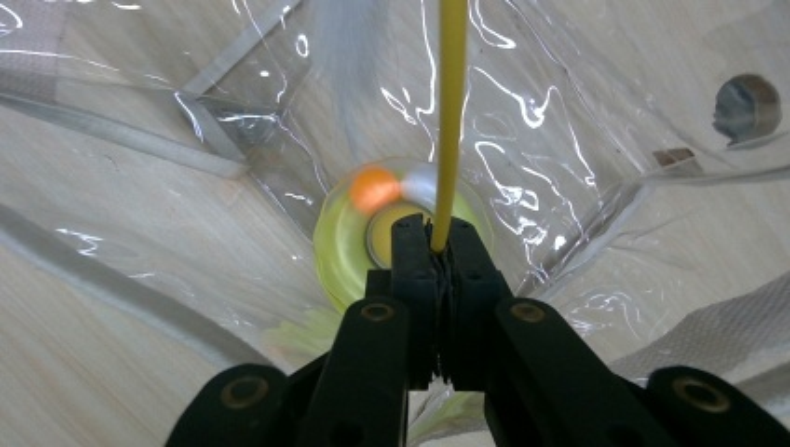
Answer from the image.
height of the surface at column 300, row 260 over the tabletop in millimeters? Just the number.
0
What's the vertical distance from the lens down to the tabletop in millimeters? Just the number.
256
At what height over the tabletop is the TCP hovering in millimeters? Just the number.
145
